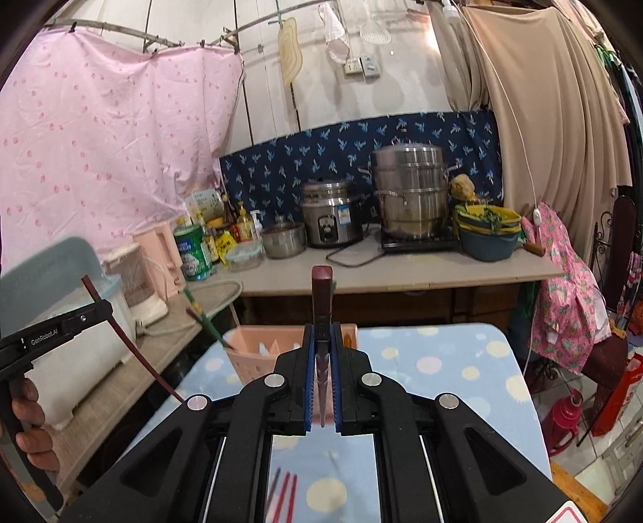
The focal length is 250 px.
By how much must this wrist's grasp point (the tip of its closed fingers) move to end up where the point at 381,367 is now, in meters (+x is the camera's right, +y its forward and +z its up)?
(0.106, 0.299, -0.142)

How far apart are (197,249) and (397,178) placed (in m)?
0.766

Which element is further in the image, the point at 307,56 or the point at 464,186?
the point at 307,56

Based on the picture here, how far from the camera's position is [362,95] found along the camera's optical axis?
1023mm

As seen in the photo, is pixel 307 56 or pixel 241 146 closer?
pixel 307 56

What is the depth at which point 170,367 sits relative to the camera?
578 mm

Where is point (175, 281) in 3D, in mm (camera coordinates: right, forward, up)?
(-508, 751, -39)

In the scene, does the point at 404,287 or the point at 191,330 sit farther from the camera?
the point at 404,287

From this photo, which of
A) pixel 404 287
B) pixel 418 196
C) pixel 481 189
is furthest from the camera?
pixel 481 189

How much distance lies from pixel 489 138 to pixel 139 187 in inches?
58.02

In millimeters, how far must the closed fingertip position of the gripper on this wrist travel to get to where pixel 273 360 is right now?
191

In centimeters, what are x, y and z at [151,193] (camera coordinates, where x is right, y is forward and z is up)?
(-67.9, 78.1, 30.4)

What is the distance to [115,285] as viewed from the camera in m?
0.396

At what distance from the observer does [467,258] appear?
721 mm

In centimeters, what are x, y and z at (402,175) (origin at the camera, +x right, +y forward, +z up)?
(25.6, 73.5, 30.6)

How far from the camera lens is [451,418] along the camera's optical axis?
0.057m

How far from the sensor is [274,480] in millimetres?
245

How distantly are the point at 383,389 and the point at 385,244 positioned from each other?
80.1 cm

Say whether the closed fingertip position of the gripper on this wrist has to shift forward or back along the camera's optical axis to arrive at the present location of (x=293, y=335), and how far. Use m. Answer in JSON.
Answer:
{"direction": "forward", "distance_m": 0.222}

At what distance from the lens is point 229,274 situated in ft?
2.991

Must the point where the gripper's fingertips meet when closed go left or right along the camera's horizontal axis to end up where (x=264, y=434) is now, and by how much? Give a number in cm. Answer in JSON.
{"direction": "left", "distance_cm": 1.7}

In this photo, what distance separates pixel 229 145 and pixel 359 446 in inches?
58.96

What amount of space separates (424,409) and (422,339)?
44.8cm

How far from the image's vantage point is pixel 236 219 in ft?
3.880

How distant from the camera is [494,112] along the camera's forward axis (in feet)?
2.418

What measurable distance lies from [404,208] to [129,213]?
97.7 cm

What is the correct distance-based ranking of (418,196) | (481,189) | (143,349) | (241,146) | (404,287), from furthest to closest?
(241,146) → (481,189) → (418,196) → (404,287) → (143,349)
